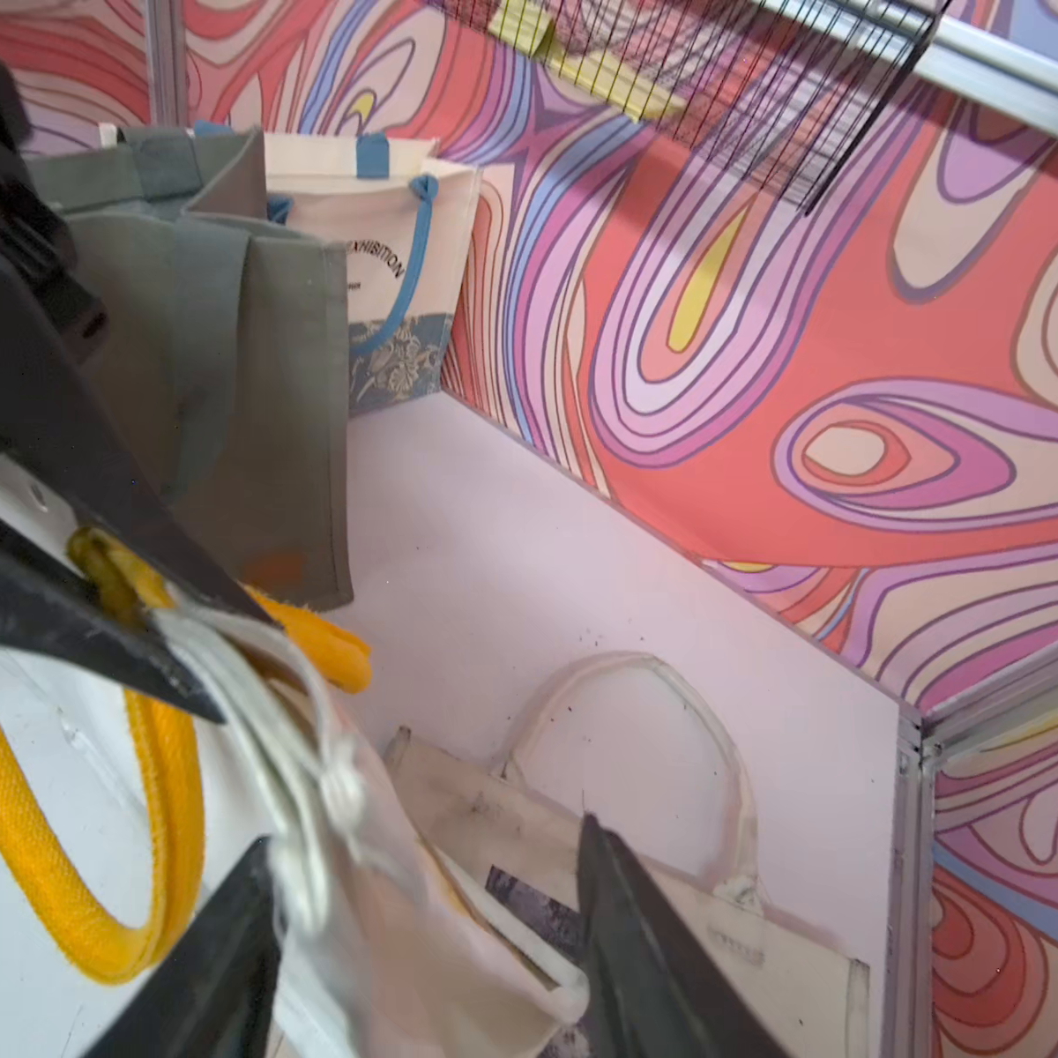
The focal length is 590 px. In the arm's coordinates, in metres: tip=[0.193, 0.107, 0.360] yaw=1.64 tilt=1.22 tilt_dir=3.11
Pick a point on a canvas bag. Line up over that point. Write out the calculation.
Canvas bag: pixel (508, 835)
Where the gripper would land: (282, 1047)
Offset right in the picture: about 0.147 m
Offset up in the picture: about 0.120 m
Picture right, in the arm's axes = (cos(yaw), sin(yaw)) = (cos(1.64), sin(1.64)) = (-0.069, 0.998)
Picture up, in the arm's axes = (-sin(yaw), cos(yaw)) = (-0.998, -0.069)
Move = offset right * picture right + offset up * picture up = 0.147 * (-0.069, 0.998) + 0.120 * (-0.998, -0.069) = (-0.130, 0.138) m
New position = tip + move = (0.193, 0.107) + (-0.130, 0.138) = (0.063, 0.245) m
Distance to move = sqrt((-0.130)^2 + 0.138^2) = 0.190 m
Lined up already (within 0.02 m)? 0.190 >= 0.02, so no
